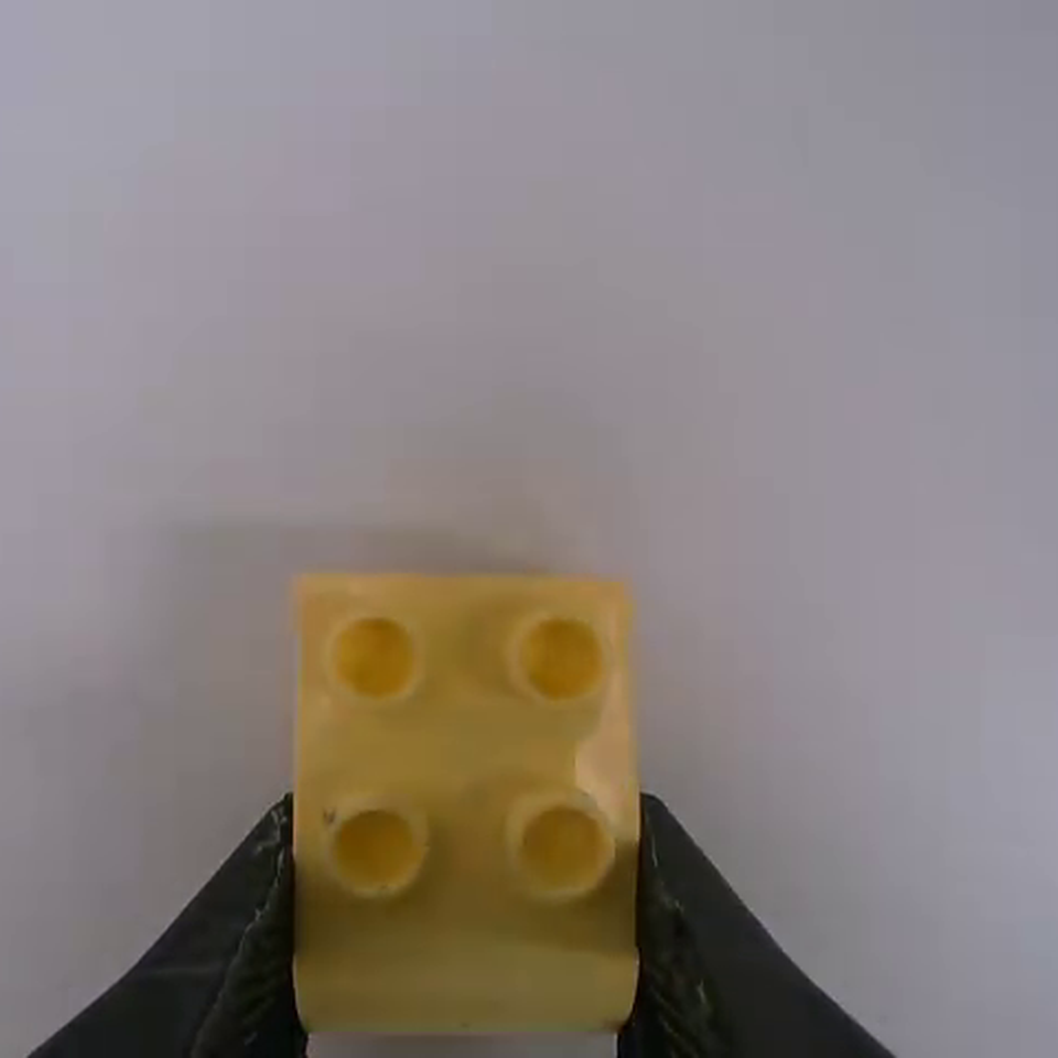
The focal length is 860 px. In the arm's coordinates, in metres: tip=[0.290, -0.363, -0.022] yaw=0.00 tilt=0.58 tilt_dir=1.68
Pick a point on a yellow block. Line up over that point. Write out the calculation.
Yellow block: pixel (468, 748)
Where the gripper would land: (444, 849)
Error right in the picture ≈ 0.003 m
Error up in the picture ≈ 0.013 m
Picture right, in the arm's axes = (cos(yaw), sin(yaw)) = (cos(0.00), sin(0.00)) = (1.000, 0.000)
Picture up, in the arm's axes = (-sin(yaw), cos(yaw)) = (0.000, 1.000)
Move = error right · picture right + error up · picture up = 0.003 · (1.000, 0.000) + 0.013 · (0.000, 1.000) = (0.003, 0.013) m
Target = tip + move = (0.290, -0.363) + (0.003, 0.013) = (0.293, -0.350) m
Length of the move = √(0.003² + 0.013²) = 0.013 m
Already lined up (within 0.02 m)? 0.013 < 0.02, so yes
